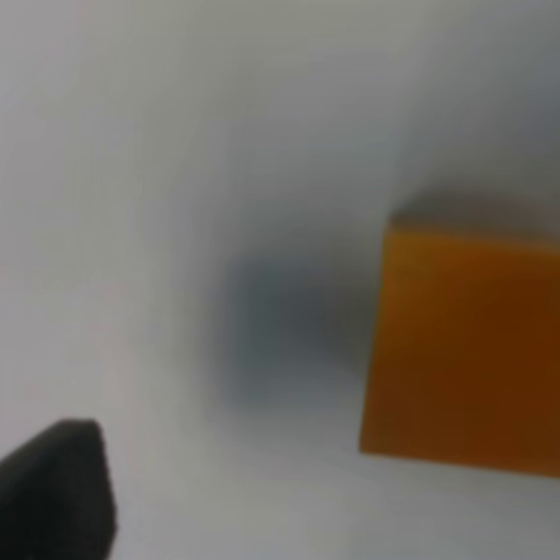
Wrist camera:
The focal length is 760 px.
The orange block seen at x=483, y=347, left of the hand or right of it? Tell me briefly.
Right, no doubt.
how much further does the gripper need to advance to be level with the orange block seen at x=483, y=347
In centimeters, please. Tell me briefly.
Looks like 2.2 centimeters.
